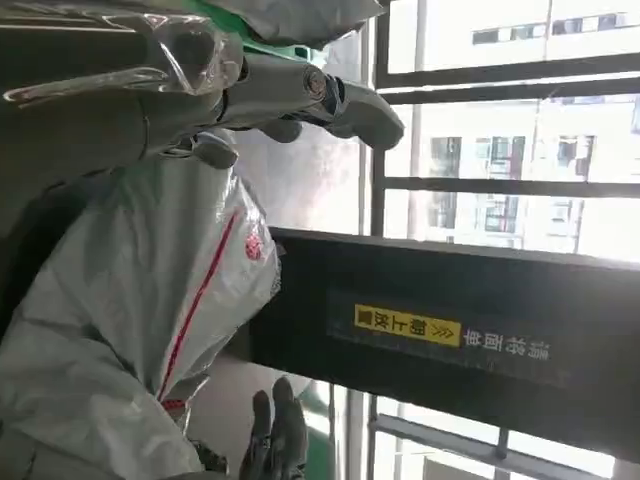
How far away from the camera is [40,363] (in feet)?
0.628

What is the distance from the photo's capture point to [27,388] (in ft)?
0.611

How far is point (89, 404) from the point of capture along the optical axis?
0.593 ft

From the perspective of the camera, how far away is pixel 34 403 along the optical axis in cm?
18.2

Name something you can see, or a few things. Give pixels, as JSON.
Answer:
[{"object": "parcel", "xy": [141, 299]}]

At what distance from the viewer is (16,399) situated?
0.184 m

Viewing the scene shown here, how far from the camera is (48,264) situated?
0.668 ft

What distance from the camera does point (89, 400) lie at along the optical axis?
0.182m
